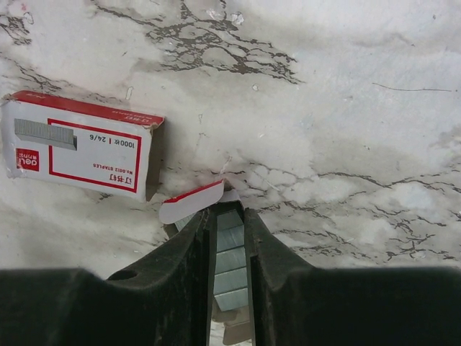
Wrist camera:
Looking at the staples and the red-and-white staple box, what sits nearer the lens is the red-and-white staple box.
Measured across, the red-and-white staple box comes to 3.9 cm.
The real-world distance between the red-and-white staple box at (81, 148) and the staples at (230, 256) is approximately 9.2 cm.
